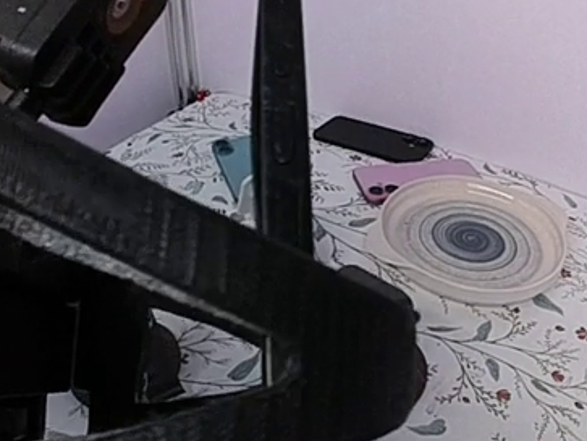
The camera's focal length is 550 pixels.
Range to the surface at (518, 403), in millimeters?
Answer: 369 millimeters
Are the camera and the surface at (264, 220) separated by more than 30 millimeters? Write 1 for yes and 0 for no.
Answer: 1
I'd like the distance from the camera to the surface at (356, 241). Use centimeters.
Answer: 53.3 centimeters
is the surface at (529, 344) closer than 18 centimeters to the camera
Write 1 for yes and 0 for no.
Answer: 0
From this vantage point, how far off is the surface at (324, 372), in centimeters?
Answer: 5.9 centimeters
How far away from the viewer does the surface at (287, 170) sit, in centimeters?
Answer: 8.2 centimeters
